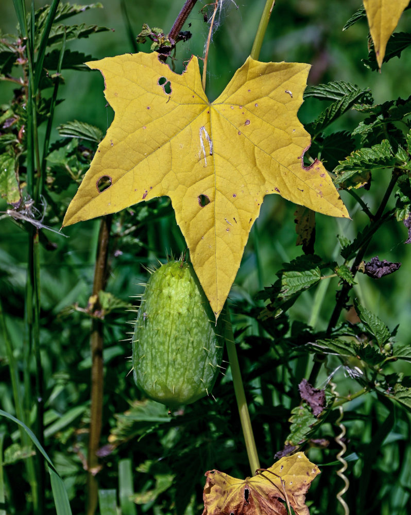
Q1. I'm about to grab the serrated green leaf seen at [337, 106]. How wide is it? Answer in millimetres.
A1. 13

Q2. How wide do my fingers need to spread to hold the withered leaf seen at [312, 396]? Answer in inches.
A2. 0.3

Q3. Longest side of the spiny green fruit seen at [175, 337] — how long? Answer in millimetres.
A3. 48

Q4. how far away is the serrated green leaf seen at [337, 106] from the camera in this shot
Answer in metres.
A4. 0.266

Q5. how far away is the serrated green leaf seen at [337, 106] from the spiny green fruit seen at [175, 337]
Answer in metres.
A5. 0.094

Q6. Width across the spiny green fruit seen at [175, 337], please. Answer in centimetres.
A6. 2.9

